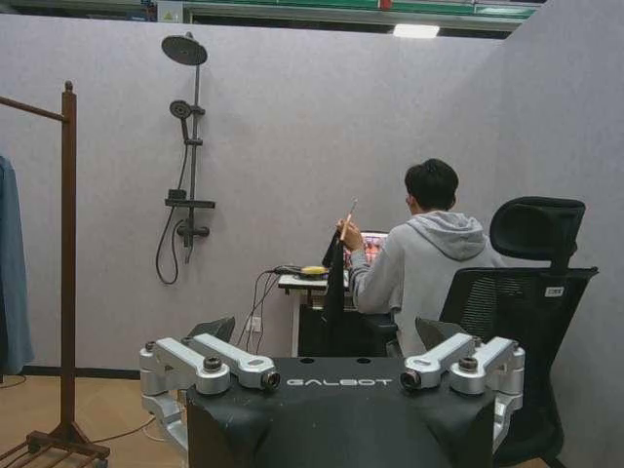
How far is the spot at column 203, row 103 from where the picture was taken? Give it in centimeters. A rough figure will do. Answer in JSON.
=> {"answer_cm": 220}
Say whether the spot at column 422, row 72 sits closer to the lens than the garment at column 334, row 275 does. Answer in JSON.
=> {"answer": false}
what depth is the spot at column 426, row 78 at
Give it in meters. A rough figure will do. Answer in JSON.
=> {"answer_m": 2.17}
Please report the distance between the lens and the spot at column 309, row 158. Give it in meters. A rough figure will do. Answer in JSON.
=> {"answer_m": 2.20}
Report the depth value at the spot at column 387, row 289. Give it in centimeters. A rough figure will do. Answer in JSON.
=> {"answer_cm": 125}
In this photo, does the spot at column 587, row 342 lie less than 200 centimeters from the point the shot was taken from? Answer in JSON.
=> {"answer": true}
